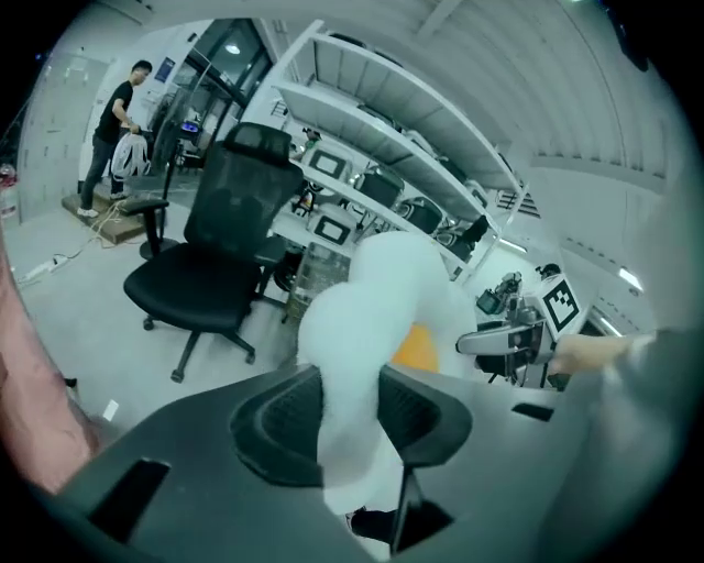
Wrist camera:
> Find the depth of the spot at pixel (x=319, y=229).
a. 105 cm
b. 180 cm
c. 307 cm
a. 105 cm
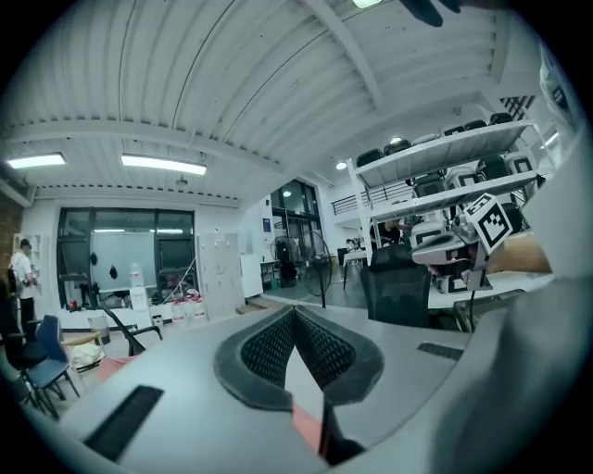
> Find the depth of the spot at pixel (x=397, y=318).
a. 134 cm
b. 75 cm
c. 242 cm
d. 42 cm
b. 75 cm
